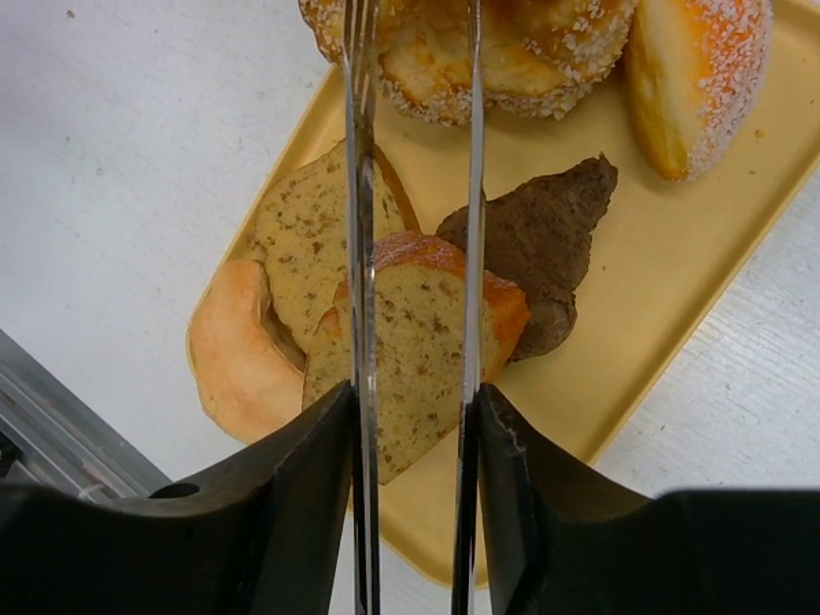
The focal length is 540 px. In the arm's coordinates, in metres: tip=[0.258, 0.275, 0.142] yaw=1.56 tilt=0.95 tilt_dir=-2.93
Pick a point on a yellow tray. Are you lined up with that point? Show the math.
Yellow tray: pixel (672, 243)
Going straight down, the gripper lands at: (466, 385)
Error right in the image ≈ 0.080 m
Error up in the image ≈ 0.064 m
Image right, in the arm's axes = (cos(yaw), sin(yaw)) = (cos(1.56), sin(1.56)) = (0.011, 1.000)
Image up, in the arm's axes = (-sin(yaw), cos(yaw)) = (-1.000, 0.011)
Move = error right · image right + error up · image up = 0.080 · (0.011, 1.000) + 0.064 · (-1.000, 0.011) = (-0.063, 0.081) m
New position = tip + move = (0.258, 0.275) + (-0.063, 0.081) = (0.195, 0.356) m
Distance to move = √((-0.063)² + 0.081²) = 0.103 m
Lined up (within 0.02 m)? 0.103 ≥ 0.02, so no
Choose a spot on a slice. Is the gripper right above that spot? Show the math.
Slice: pixel (418, 267)
Going straight down, the gripper lands at: (466, 385)
Error right in the image ≈ -0.015 m
Error up in the image ≈ 0.044 m
Image right, in the arm's axes = (cos(yaw), sin(yaw)) = (cos(1.56), sin(1.56)) = (0.011, 1.000)
Image up, in the arm's axes = (-sin(yaw), cos(yaw)) = (-1.000, 0.011)
Move = error right · image right + error up · image up = -0.015 · (0.011, 1.000) + 0.044 · (-1.000, 0.011) = (-0.044, -0.015) m
New position = tip + move = (0.258, 0.275) + (-0.044, -0.015) = (0.214, 0.260) m
Distance to move = √((-0.044)² + (-0.015)²) = 0.046 m
Lined up (within 0.02 m)? 0.046 ≥ 0.02, so no
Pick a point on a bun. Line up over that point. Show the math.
Bun: pixel (695, 54)
Going straight down, the gripper lands at: (466, 385)
Error right in the image ≈ 0.083 m
Error up in the image ≈ 0.120 m
Image right, in the arm's axes = (cos(yaw), sin(yaw)) = (cos(1.56), sin(1.56)) = (0.011, 1.000)
Image up, in the arm's axes = (-sin(yaw), cos(yaw)) = (-1.000, 0.011)
Move = error right · image right + error up · image up = 0.083 · (0.011, 1.000) + 0.120 · (-1.000, 0.011) = (-0.119, 0.084) m
New position = tip + move = (0.258, 0.275) + (-0.119, 0.084) = (0.139, 0.359) m
Distance to move = √((-0.119)² + 0.084²) = 0.146 m
Lined up before moving (within 0.02 m)? 0.146 ≥ 0.02, so no
